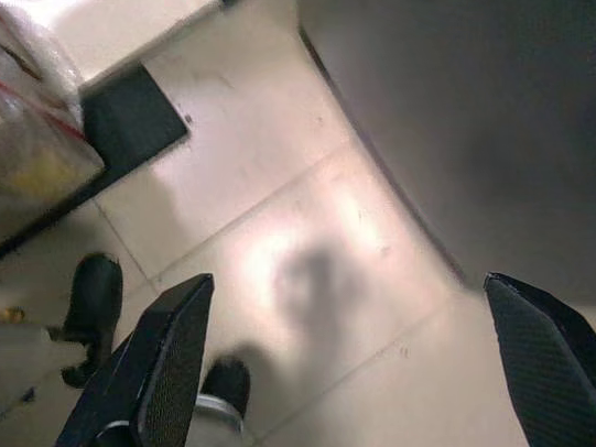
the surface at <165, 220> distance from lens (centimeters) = 67
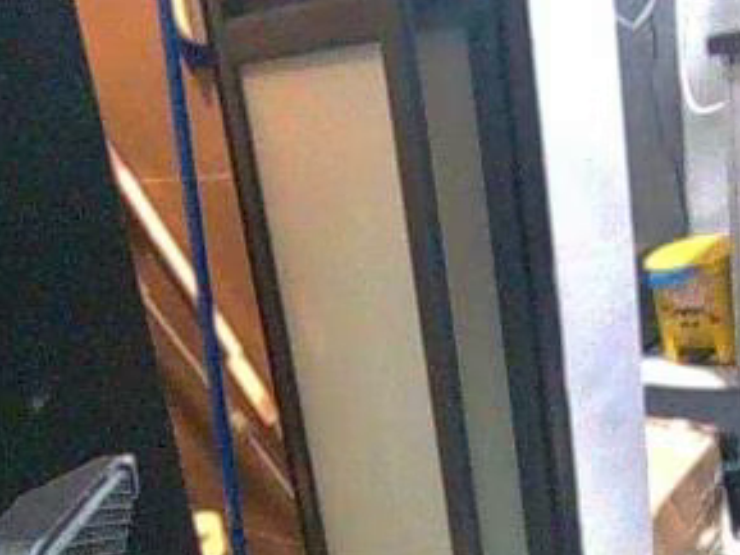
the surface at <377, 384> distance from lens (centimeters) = 101
